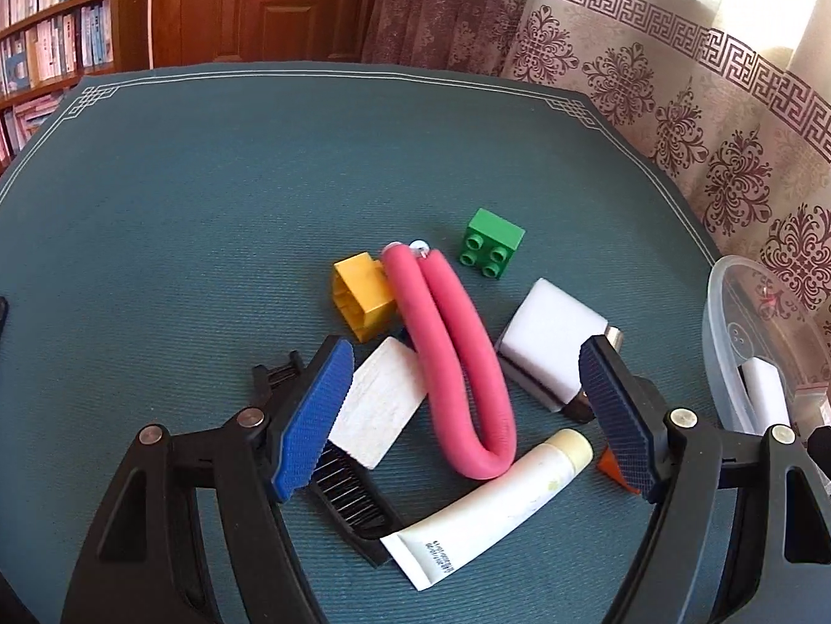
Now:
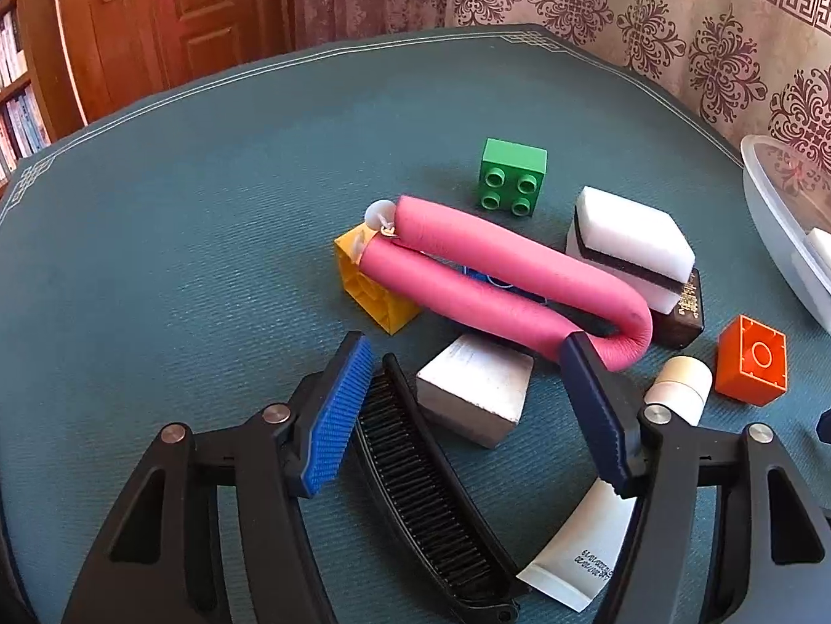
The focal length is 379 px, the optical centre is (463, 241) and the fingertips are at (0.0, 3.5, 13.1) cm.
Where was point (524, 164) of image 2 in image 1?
[500, 238]
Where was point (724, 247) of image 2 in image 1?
[663, 353]
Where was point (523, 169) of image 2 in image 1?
[498, 242]
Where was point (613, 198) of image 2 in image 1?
[556, 299]
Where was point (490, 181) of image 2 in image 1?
[470, 244]
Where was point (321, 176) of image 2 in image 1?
[343, 195]
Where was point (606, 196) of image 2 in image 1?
[550, 295]
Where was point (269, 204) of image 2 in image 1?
[294, 205]
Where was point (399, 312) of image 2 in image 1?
[371, 328]
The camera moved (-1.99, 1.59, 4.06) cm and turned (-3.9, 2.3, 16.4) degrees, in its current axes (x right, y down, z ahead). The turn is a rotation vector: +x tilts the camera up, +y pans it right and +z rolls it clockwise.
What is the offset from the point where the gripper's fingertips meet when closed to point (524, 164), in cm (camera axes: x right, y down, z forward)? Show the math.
In image 1: (500, 238)
Lens distortion: small
Corrected for the turn = (500, 238) rotated by (3.9, -2.3, -16.4) degrees = (479, 204)
Parallax in x = 479 − 524 = -45 px
Pixels from centre = 479 − 463 = 16 px
Depth = (focal length × move right − pixels from centre × move ahead) / parallax = (379 × (-1.99) − 16 × 4.06) / (-45) = (-754.21 − 64.96) / (-45) = -819.17 / (-45) = 18.2 cm
Right of the camera = (x − centre x) × depth / focal length = (524 − 463) × 18.2 / 379 = 2.9 cm
Down from the camera = (y − centre y) × depth / focal length = (164 − 241) × 18.2 / 379 = -3.7 cm
Offset = (right, down, depth) − fingertips = (2.9, -3.7, 18.2) − (0.0, 3.5, 13.1) = (2.9, -7.2, 5.1) cm
Would closing now pinch that exact spot? no
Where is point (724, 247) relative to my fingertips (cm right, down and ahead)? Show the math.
In image 1: (663, 353)
Lens distortion: too large to triangulate
Estimated depth ≈ 19.7 cm
Right of the camera ≈ 16.4 cm
Down from the camera ≈ 0.4 cm
Offset = (right, down, depth) − fingertips = (16.4, 0.4, 19.7) − (0.0, 3.5, 13.1) = (16.4, -3.1, 6.6) cm
Would closing now pinch that exact spot? no
